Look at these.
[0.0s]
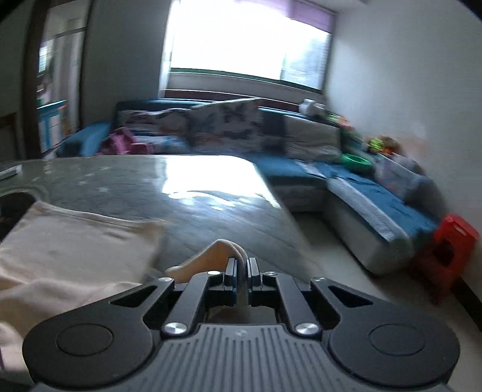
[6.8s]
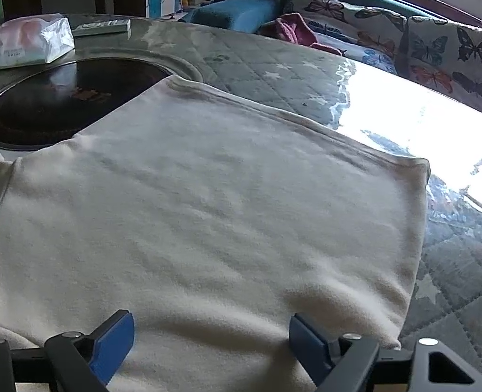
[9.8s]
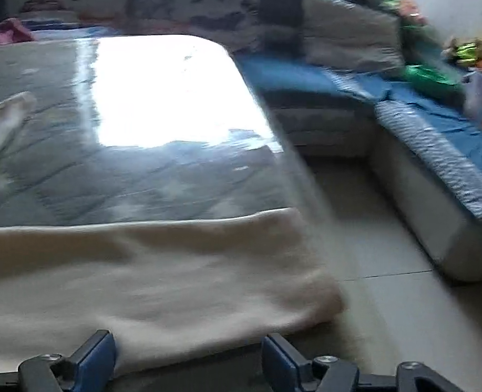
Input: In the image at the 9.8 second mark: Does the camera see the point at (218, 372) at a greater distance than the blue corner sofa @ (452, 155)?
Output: nope
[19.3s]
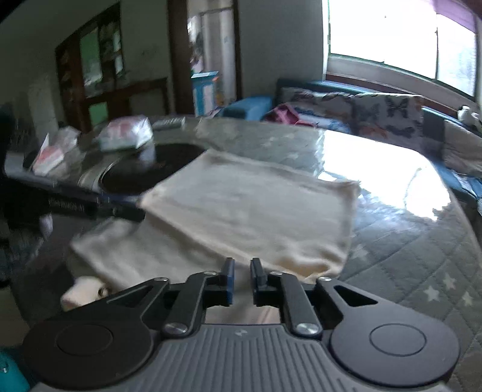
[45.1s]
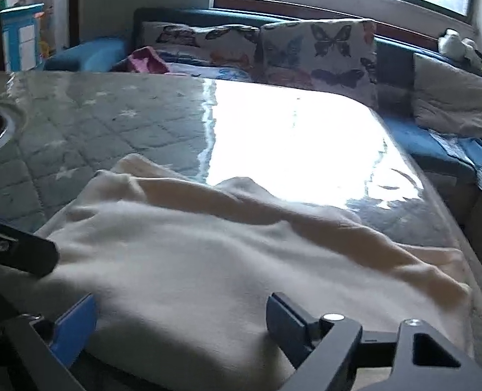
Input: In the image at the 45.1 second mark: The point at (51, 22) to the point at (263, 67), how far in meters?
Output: 3.13m
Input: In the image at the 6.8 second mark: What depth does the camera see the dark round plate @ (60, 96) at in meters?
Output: 0.36m
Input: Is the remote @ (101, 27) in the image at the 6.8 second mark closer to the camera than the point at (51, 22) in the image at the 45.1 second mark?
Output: yep
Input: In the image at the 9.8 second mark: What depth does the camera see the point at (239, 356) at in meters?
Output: 0.17m
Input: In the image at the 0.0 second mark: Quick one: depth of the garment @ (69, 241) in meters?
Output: 0.26m
